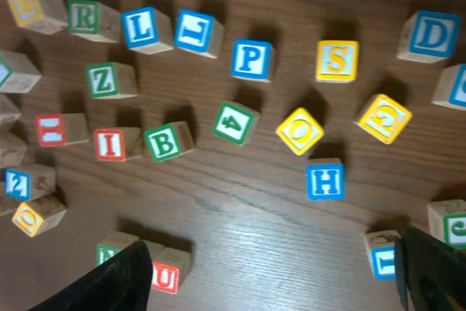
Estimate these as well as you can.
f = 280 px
Suppose the block seen at (299, 130) stays put and the small pale wooden cube seen at (39, 215) gets nudged away from it. Seen from the camera, does the small pale wooden cube seen at (39, 215) slide left or right? -> Left
To stop the block seen at (299, 130) from being pushed sideways into the small pale wooden cube seen at (39, 215), which side of the block seen at (299, 130) should a stopper go on, left or right, as the camera sees it? -> Left
If each object's y is its pixel distance from the top edge of the image, which is nearer zero, the block seen at (299, 130) or the small pale wooden cube seen at (39, 215)? -> The block
